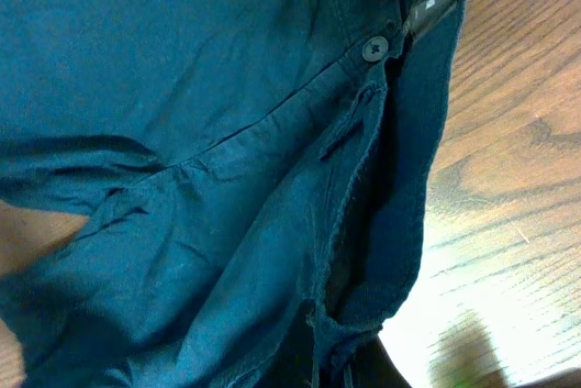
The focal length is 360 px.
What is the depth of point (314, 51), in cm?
27.0
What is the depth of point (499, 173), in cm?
26.0
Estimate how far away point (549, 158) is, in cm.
25.3
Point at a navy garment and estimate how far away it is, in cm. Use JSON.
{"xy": [202, 121], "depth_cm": 29.4}
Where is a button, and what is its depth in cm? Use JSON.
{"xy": [375, 50], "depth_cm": 26.0}
